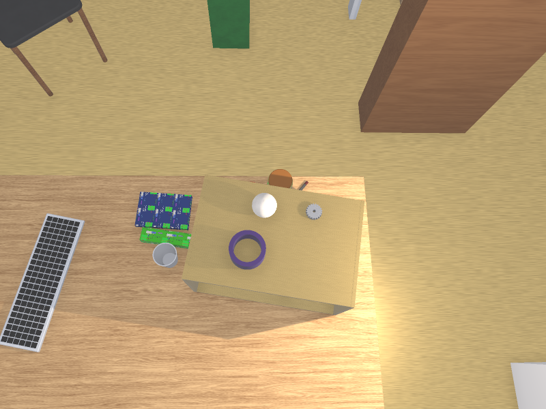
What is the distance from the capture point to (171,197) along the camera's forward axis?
1.51 metres

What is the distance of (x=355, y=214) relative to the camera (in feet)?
4.11

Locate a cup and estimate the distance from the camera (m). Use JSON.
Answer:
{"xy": [165, 255], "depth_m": 1.460}

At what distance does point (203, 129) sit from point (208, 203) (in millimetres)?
1379

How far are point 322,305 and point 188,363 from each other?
468 mm

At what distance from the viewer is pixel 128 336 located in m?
1.38

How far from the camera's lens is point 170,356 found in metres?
1.36

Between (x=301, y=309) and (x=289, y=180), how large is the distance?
42.4 centimetres

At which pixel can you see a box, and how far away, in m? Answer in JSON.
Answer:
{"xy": [165, 237], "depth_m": 1.446}

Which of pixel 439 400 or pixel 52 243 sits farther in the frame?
pixel 439 400

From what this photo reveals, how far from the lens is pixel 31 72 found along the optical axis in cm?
233.1

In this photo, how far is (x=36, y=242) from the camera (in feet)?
4.73

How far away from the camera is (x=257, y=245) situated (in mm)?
1210

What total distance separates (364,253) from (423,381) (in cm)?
105.4

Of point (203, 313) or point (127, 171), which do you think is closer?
point (203, 313)

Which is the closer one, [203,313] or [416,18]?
[203,313]

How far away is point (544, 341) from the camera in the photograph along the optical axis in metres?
2.24

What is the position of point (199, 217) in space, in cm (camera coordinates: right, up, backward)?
(-20.8, -3.8, -122.7)

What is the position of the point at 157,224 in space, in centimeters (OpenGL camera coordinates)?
(-39.4, -6.9, -148.1)

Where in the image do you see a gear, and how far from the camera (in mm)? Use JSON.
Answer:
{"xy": [312, 213], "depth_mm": 1232}
